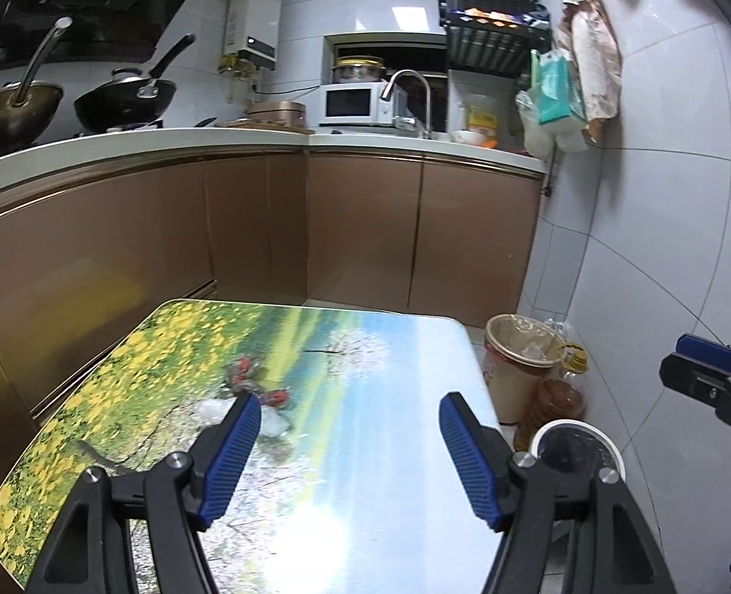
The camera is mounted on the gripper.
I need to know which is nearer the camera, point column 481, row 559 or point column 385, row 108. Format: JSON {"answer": "point column 481, row 559"}
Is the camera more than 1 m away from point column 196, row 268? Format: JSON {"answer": false}
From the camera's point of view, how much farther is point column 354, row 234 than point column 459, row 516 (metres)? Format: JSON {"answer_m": 1.021}
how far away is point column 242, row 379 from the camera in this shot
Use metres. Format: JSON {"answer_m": 0.359}
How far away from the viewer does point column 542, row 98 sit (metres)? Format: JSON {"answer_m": 0.727}
